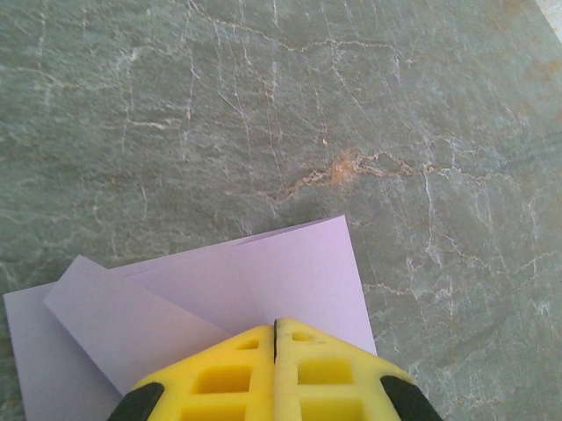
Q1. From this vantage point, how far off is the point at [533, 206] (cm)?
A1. 26.5 centimeters

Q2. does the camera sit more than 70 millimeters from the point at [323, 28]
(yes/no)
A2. yes

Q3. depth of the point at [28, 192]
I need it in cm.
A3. 7.2 centimeters

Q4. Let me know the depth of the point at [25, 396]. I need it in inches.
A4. 2.5 inches

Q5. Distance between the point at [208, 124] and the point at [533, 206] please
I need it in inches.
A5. 10.8 inches

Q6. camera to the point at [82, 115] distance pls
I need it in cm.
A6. 8.1 centimeters

